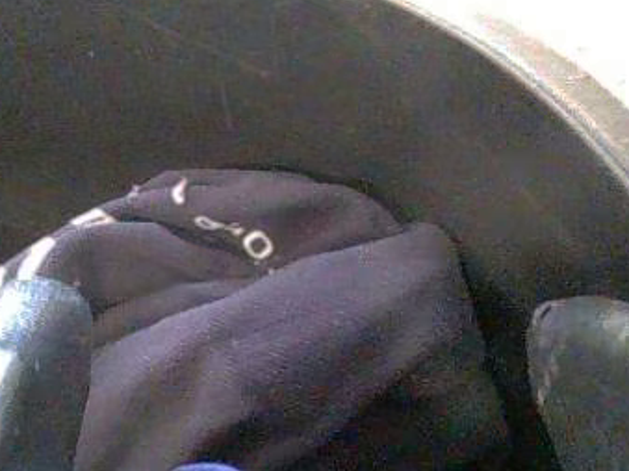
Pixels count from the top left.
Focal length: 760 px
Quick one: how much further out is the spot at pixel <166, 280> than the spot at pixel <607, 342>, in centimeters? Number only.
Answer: 10.9
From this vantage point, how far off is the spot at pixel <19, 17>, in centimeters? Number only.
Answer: 18.1
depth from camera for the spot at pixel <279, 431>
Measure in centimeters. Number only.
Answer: 15.9
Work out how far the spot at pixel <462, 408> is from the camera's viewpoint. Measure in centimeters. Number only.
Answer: 16.5
